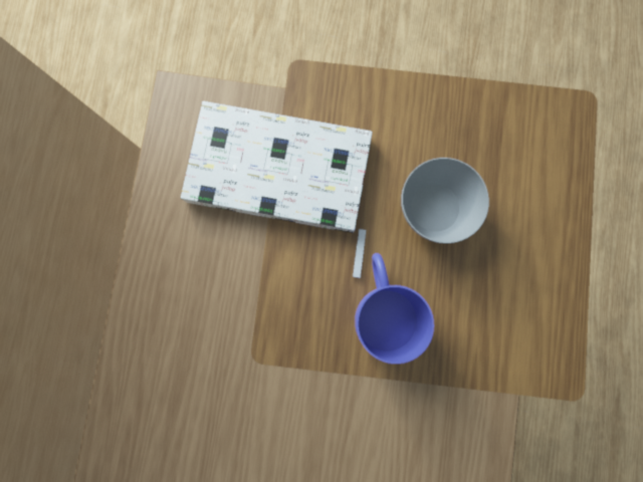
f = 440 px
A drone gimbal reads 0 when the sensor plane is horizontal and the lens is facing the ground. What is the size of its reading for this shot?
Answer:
7°
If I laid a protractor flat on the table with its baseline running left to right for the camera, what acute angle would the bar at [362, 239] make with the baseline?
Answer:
82°
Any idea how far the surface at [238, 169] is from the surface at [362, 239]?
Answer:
0.178 m
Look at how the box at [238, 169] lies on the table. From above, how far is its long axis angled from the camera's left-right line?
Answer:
11°
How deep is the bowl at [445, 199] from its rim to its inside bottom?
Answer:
0.047 m
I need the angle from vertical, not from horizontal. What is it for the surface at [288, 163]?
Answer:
90°
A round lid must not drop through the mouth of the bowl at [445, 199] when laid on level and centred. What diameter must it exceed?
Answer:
0.099 m
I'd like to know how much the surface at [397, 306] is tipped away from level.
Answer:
0°
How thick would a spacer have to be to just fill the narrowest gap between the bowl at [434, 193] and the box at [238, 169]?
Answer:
0.050 m
